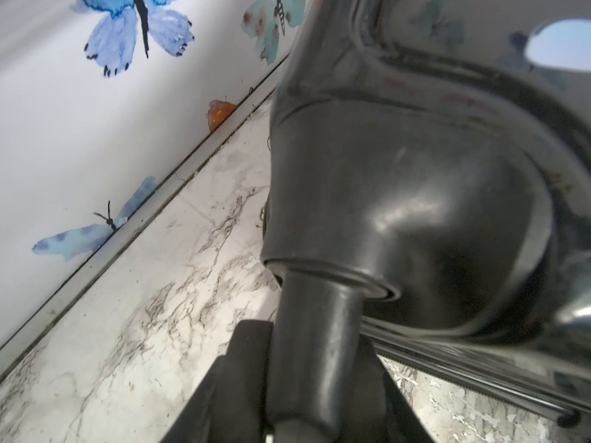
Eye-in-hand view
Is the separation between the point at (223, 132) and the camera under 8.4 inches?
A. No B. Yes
A
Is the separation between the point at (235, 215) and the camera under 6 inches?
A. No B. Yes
A
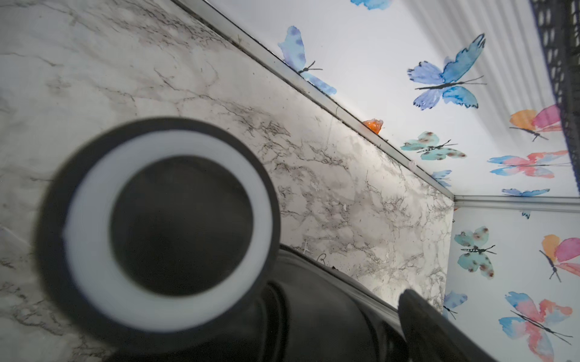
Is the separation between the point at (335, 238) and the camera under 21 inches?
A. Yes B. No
A
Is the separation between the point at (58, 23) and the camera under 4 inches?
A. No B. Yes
A
